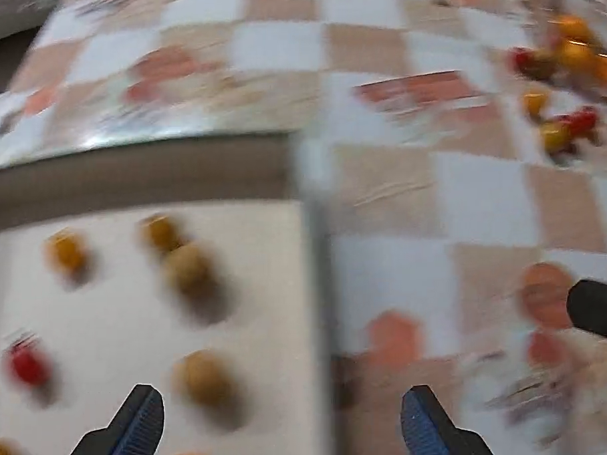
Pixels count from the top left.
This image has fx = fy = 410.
Looking at the picture, what's the actual width of the brown fruit at [204, 379]?
1. 0.02 m
2. 0.01 m
1.

Looking at this photo, what's the depth of the brown fruit at [204, 379]?
1. 0.16 m
2. 0.67 m
3. 0.26 m
4. 0.42 m
1.

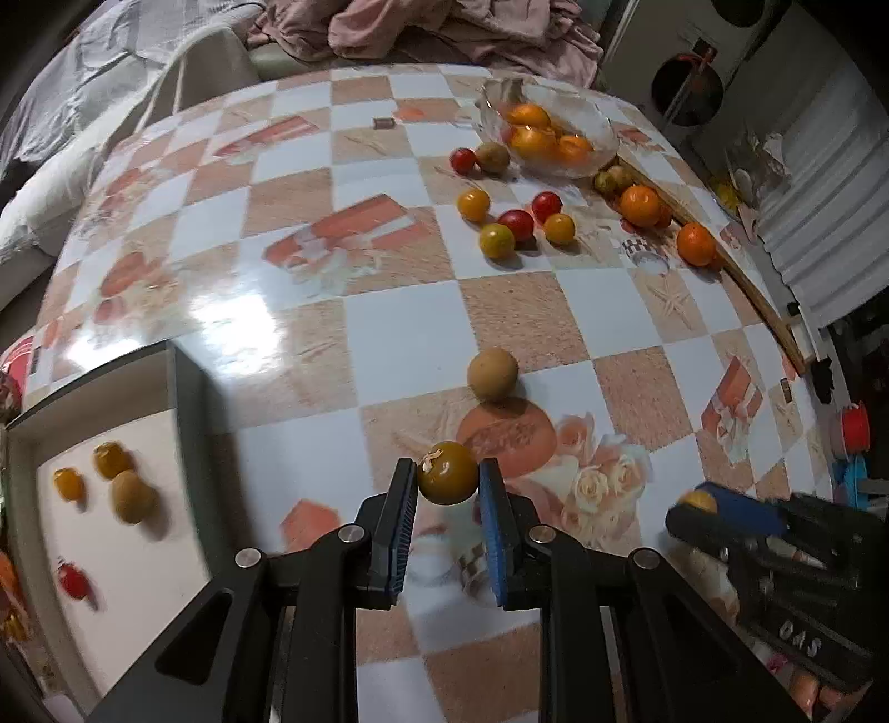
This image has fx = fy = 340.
Looking at the picture, what's the actual width of the dark yellow tomato at [449, 470]?
0.02 m

Looking at this photo, what's the depth of the red tomato at [520, 222]?
1. 0.33 m
2. 0.19 m
3. 0.11 m
2.

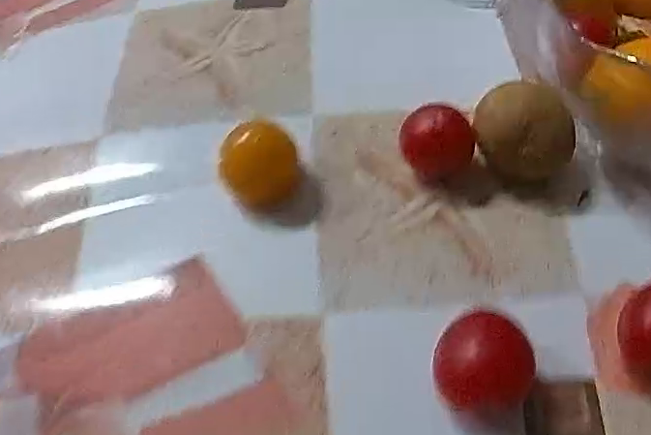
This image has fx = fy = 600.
Looking at the picture, what's the actual width of the red tomato at [482, 362]?
1. 0.04 m
2. 0.02 m
3. 0.13 m
4. 0.07 m
2.

Looking at this photo, what's the depth of the red tomato at [482, 362]?
1. 0.12 m
2. 0.18 m
3. 0.05 m
4. 0.08 m
1.

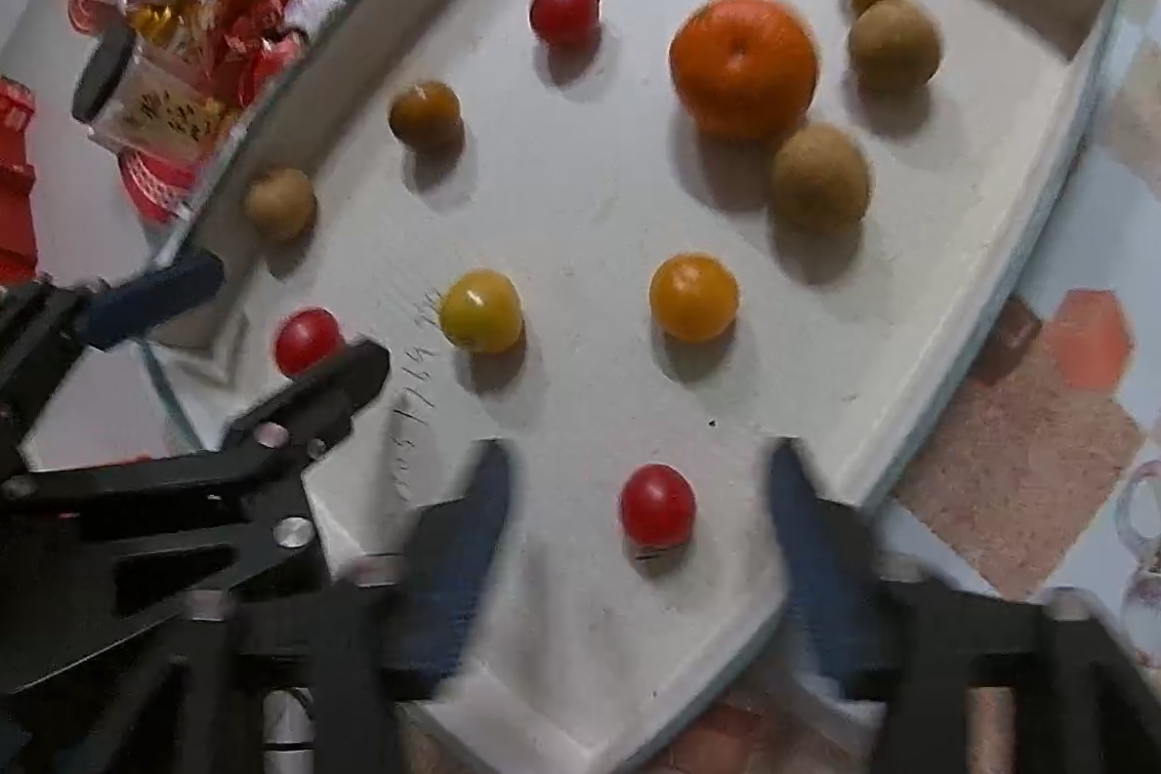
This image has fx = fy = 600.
Looking at the picture, what's the actual width of the yellow tomato at [480, 308]?
0.02 m

Looking at this photo, what's the depth of the orange at [746, 61]?
1. 0.46 m
2. 0.13 m
3. 0.25 m
2.

